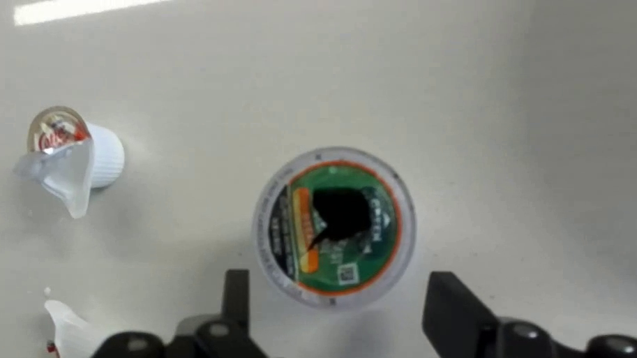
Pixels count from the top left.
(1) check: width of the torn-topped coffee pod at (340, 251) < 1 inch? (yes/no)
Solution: no
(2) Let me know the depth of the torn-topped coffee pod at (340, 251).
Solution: 5.9 inches
